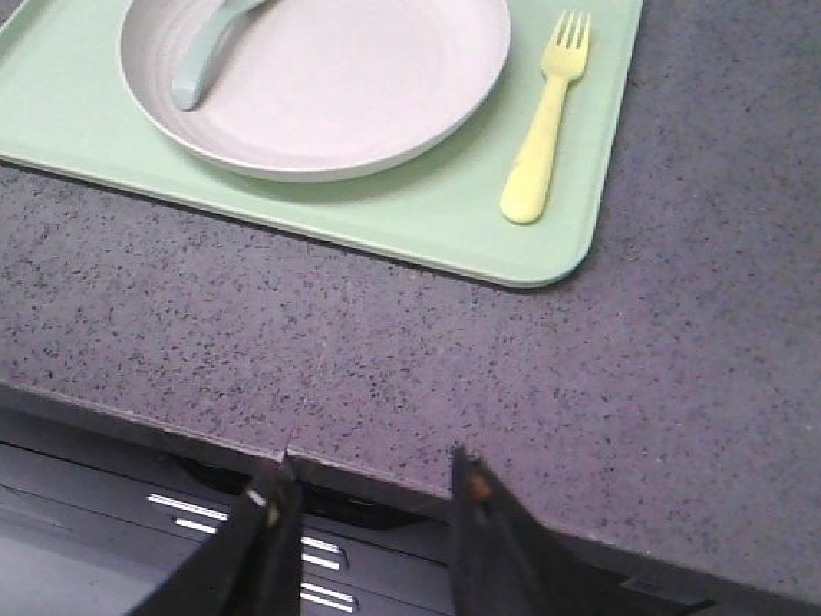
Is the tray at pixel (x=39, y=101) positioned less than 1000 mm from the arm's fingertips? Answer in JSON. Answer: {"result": true}
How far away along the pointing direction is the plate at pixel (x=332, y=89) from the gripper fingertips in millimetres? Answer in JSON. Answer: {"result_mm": 345}
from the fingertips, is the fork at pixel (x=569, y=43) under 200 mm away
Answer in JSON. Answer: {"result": false}
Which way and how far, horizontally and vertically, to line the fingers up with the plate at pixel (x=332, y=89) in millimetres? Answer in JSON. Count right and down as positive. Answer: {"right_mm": -21, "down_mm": -56}
